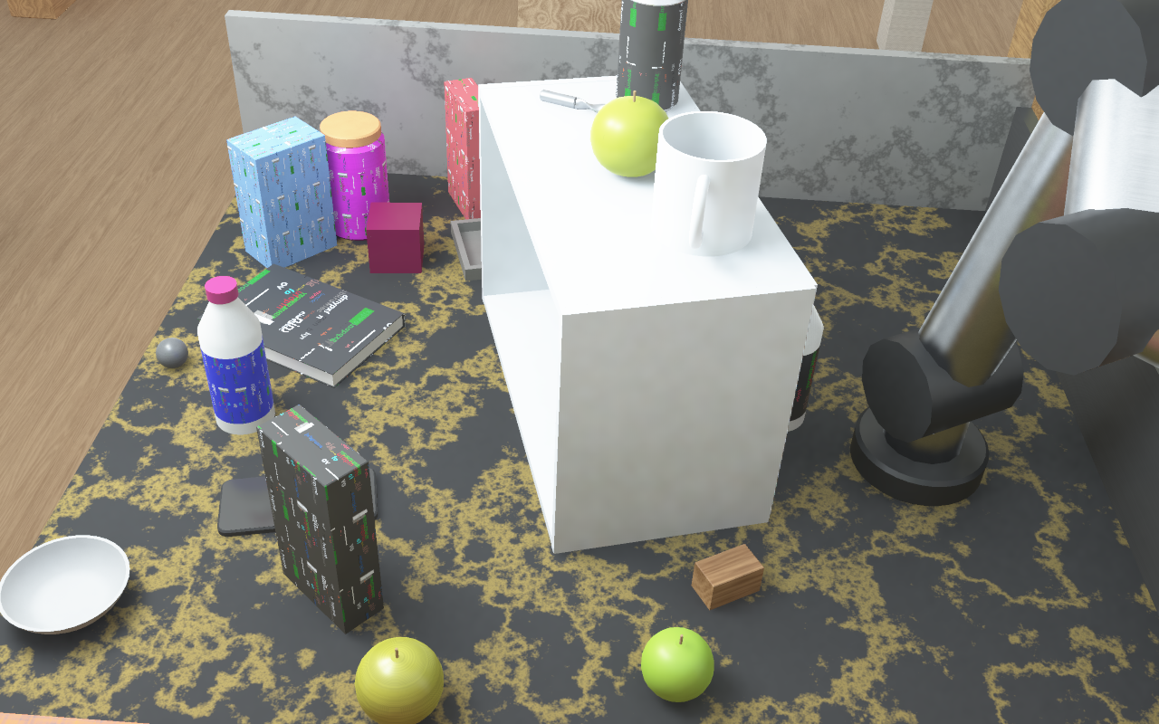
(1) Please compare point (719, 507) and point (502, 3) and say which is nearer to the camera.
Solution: point (719, 507)
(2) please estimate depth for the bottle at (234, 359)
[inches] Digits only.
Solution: 44.8
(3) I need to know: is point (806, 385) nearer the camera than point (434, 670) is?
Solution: No.
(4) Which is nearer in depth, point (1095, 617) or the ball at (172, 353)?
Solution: point (1095, 617)
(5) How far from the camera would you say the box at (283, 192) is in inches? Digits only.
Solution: 54.4
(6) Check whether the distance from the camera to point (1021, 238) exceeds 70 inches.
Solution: No.
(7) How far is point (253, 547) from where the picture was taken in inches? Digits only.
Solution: 42.4
